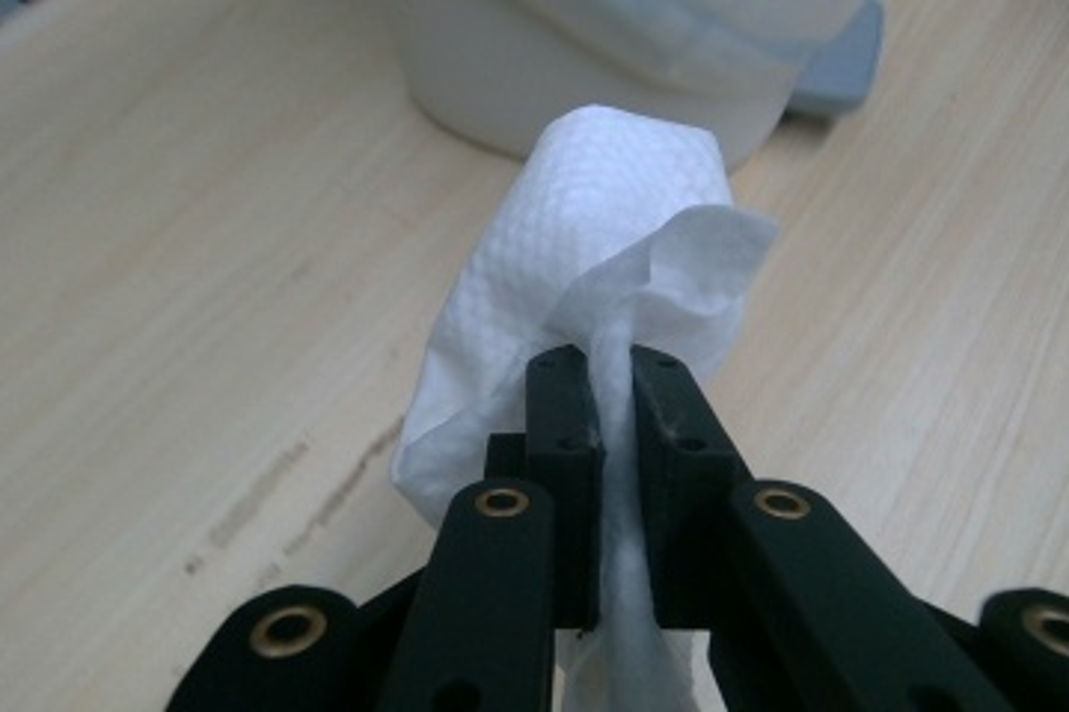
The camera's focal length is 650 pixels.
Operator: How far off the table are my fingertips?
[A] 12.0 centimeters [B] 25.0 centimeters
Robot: A
